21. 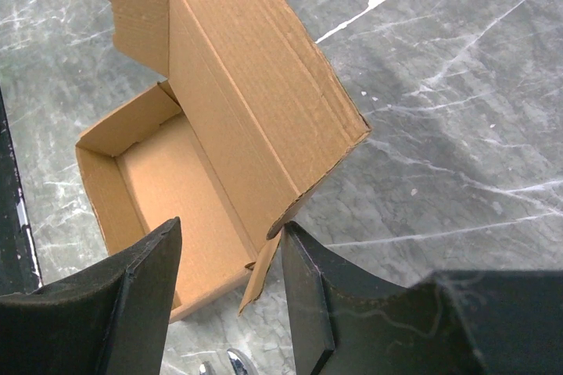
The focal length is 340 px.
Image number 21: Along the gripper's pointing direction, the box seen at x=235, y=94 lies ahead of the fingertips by 71 millimetres.
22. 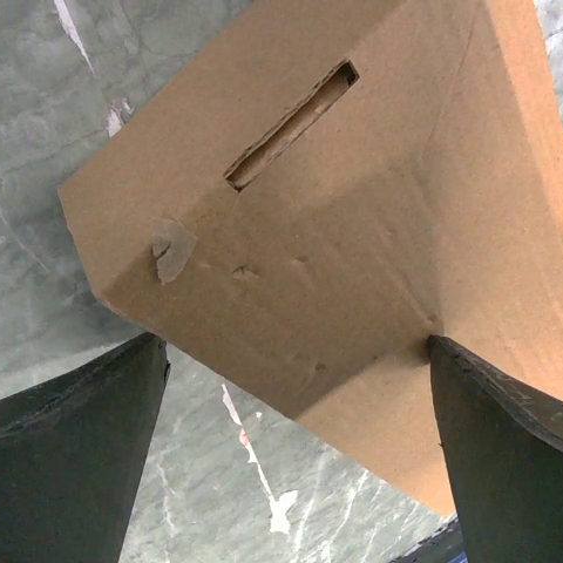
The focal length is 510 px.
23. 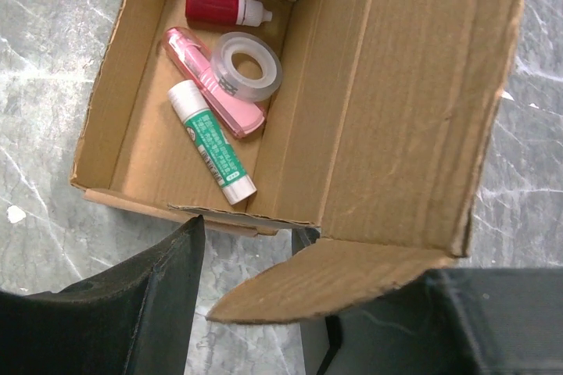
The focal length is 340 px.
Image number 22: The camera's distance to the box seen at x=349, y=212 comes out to 106 millimetres.
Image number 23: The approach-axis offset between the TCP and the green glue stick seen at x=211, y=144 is 74 millimetres.
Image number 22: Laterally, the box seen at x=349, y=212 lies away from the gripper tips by 13 millimetres right.
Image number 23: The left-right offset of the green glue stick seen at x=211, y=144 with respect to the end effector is 25 millimetres left.
